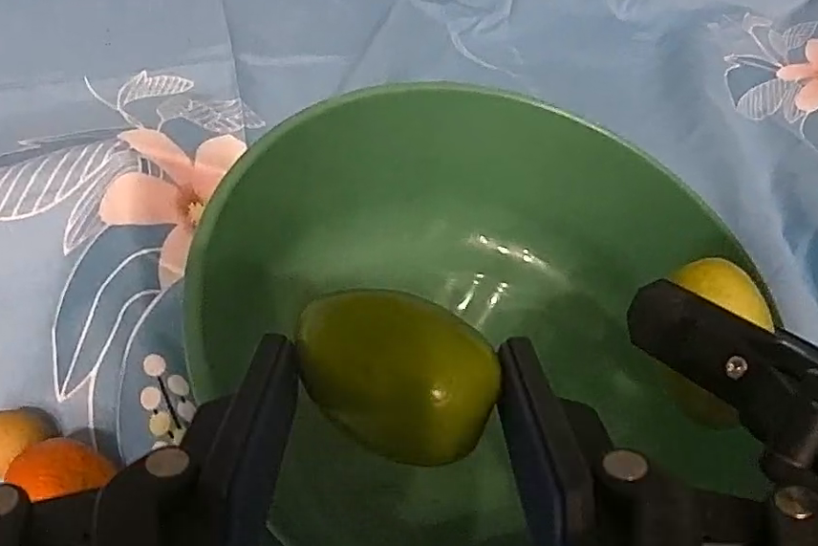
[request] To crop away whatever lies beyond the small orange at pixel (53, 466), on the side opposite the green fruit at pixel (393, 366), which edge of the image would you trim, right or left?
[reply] left
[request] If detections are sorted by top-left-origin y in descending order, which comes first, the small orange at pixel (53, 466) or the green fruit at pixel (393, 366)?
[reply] the small orange
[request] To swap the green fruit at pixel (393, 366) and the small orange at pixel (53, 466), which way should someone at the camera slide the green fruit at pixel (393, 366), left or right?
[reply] left
